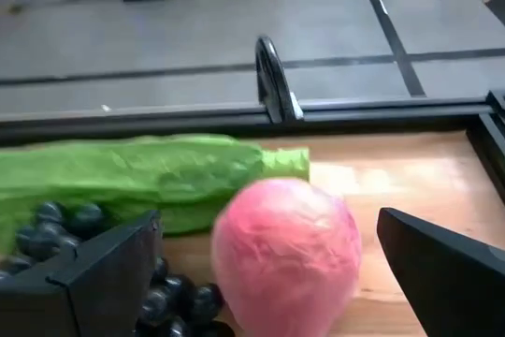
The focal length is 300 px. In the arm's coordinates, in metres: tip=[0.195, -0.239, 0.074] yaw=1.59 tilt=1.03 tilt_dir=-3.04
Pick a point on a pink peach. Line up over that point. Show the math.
Pink peach: pixel (285, 257)
Going straight down, the gripper lands at: (277, 241)
Error right in the picture ≈ 0.003 m
Error up in the picture ≈ -0.005 m
Picture right, in the arm's axes = (cos(yaw), sin(yaw)) = (cos(1.59), sin(1.59)) = (-0.019, 1.000)
Picture up, in the arm's axes = (-sin(yaw), cos(yaw)) = (-1.000, -0.019)
Move = error right × picture right + error up × picture up = 0.003 × (-0.019, 1.000) + (-0.005) × (-1.000, -0.019) = (0.005, 0.003) m
Target = tip + move = (0.195, -0.239) + (0.005, 0.003) = (0.200, -0.236) m
Distance to move = √(0.005² + 0.003²) = 0.006 m
Lined up before moving (within 0.02 m)? 0.006 < 0.02, so yes
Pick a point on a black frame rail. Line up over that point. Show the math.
Black frame rail: pixel (221, 118)
Going straight down, the gripper lands at: (277, 241)
Error right in the picture ≈ -0.040 m
Error up in the picture ≈ 0.130 m
Picture right, in the arm's axes = (cos(yaw), sin(yaw)) = (cos(1.59), sin(1.59)) = (-0.019, 1.000)
Picture up, in the arm's axes = (-sin(yaw), cos(yaw)) = (-1.000, -0.019)
Move = error right × picture right + error up × picture up = -0.040 × (-0.019, 1.000) + 0.130 × (-1.000, -0.019) = (-0.129, -0.042) m
Target = tip + move = (0.195, -0.239) + (-0.129, -0.042) = (0.066, -0.281) m
Distance to move = √((-0.129)² + (-0.042)²) = 0.136 m
Lined up before moving (within 0.02 m)? 0.136 ≥ 0.02, so no
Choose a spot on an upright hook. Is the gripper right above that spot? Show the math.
Upright hook: pixel (272, 80)
Going straight down, the gripper lands at: (277, 241)
Error right in the picture ≈ 0.004 m
Error up in the picture ≈ 0.143 m
Picture right, in the arm's axes = (cos(yaw), sin(yaw)) = (cos(1.59), sin(1.59)) = (-0.019, 1.000)
Picture up, in the arm's axes = (-sin(yaw), cos(yaw)) = (-1.000, -0.019)
Move = error right × picture right + error up × picture up = 0.004 × (-0.019, 1.000) + 0.143 × (-1.000, -0.019) = (-0.143, 0.001) m
Target = tip + move = (0.195, -0.239) + (-0.143, 0.001) = (0.052, -0.238) m
Distance to move = √((-0.143)² + 0.001²) = 0.143 m
Lined up (within 0.02 m)? 0.143 ≥ 0.02, so no
